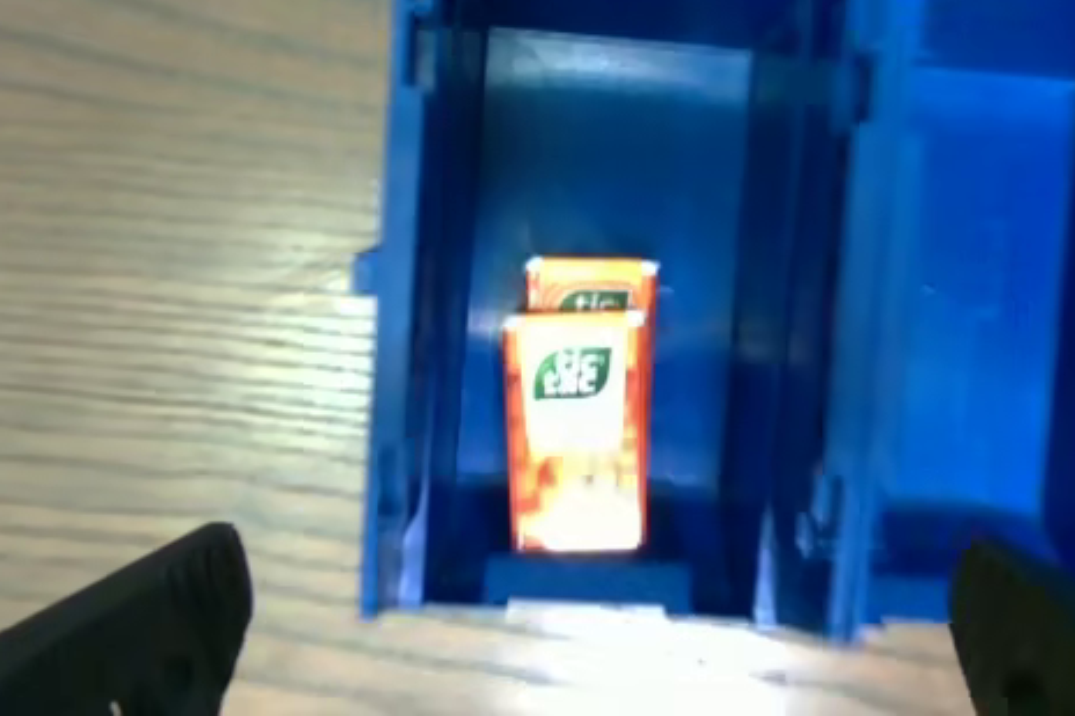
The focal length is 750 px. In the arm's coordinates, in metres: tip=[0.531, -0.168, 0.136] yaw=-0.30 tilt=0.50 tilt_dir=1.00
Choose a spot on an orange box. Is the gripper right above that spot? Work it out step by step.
Orange box: at (580, 427)
Spot straight below the gripper: (555, 444)
Error right in the picture ≈ 0.006 m
Error up in the picture ≈ 0.004 m
Picture right, in the arm's axes = (cos(yaw), sin(yaw)) = (cos(-0.30), sin(-0.30)) = (0.955, -0.296)
Picture up, in the arm's axes = (-sin(yaw), cos(yaw)) = (0.296, 0.955)
Move = error right × picture right + error up × picture up = 0.006 × (0.955, -0.296) + 0.004 × (0.296, 0.955) = (0.007, 0.002) m
Target = tip + move = (0.531, -0.168) + (0.007, 0.002) = (0.538, -0.166) m
Length of the move = √(0.007² + 0.002²) = 0.007 m
Lined up (within 0.02 m)? 0.007 < 0.02, so yes
